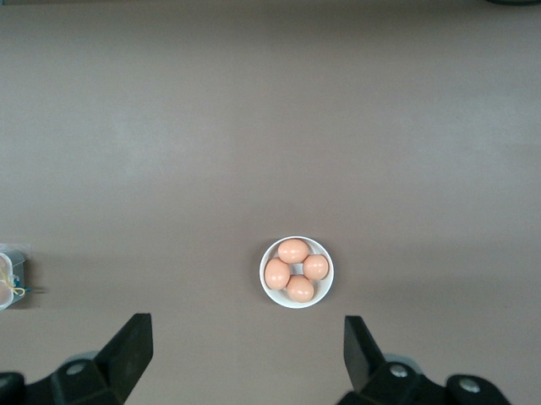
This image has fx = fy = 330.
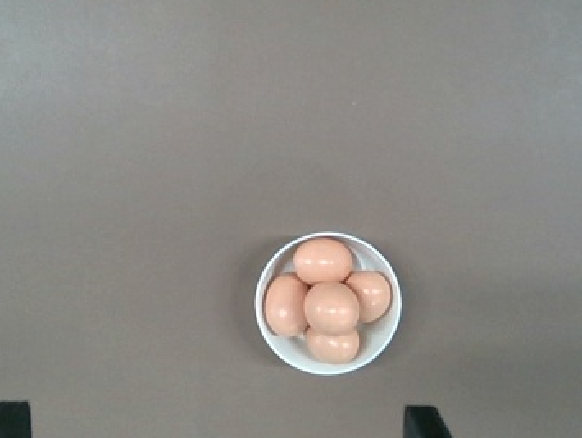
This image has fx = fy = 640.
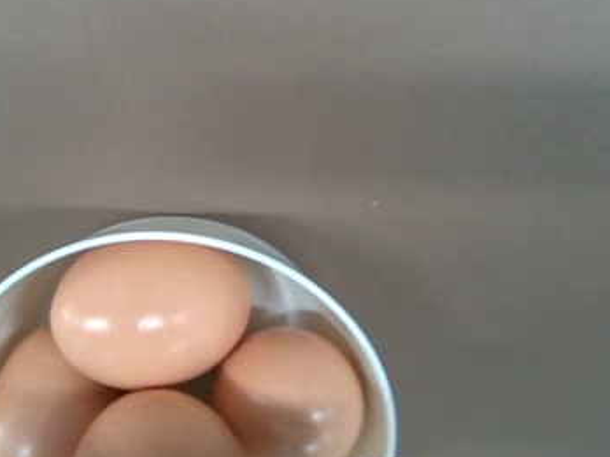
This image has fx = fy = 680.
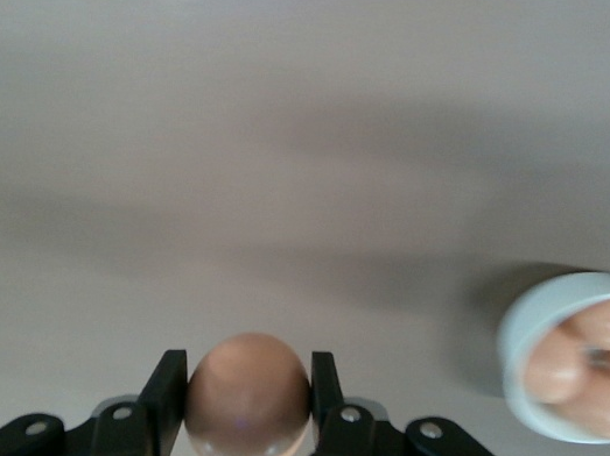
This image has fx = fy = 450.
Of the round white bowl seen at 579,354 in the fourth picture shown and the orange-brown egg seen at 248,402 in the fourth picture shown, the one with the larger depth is the round white bowl.
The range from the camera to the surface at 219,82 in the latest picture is 26.3 cm.
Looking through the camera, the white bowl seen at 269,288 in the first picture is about 53.7 cm away.
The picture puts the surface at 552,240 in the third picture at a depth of 21.3 cm.
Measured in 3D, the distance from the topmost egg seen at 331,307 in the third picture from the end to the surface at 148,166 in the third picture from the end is 20.3 cm.
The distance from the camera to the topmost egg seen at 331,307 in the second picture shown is 49.2 cm.
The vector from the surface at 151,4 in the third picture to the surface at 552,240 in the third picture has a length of 13.5 cm.
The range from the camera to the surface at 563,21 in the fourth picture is 25.1 cm.
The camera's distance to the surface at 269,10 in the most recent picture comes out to 24.7 cm.
